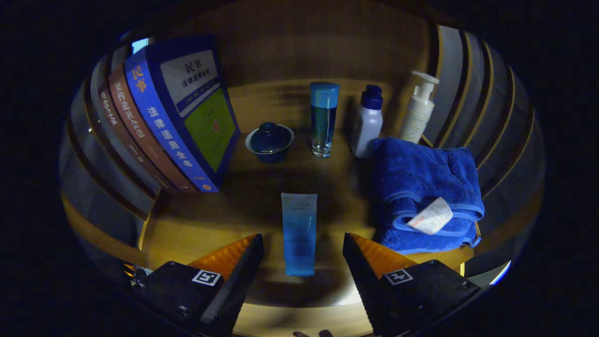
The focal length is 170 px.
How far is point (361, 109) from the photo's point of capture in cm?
22.5

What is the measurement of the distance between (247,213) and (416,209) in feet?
0.68

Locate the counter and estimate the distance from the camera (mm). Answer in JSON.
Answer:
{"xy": [260, 201], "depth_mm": 229}

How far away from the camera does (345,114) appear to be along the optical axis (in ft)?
1.01

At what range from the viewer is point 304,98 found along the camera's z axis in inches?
11.06

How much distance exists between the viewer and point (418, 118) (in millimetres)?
221

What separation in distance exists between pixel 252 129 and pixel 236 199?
0.17 m

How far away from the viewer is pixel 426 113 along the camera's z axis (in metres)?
0.21

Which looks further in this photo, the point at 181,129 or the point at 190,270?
the point at 181,129

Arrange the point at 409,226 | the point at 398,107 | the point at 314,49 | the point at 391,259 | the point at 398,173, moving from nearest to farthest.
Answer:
1. the point at 391,259
2. the point at 409,226
3. the point at 398,173
4. the point at 314,49
5. the point at 398,107

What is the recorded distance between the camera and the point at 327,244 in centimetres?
18.2

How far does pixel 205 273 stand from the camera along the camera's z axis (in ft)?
0.21

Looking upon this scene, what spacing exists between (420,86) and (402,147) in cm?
13.7

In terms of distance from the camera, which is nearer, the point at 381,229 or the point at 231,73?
the point at 381,229

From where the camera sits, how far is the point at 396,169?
0.16 metres

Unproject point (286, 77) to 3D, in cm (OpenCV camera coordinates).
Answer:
(-2.3, -17.7, 24.7)

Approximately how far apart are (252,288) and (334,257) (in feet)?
0.36

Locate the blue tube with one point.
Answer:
[299, 233]

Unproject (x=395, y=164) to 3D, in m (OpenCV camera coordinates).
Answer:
(0.107, -0.006, 0.167)
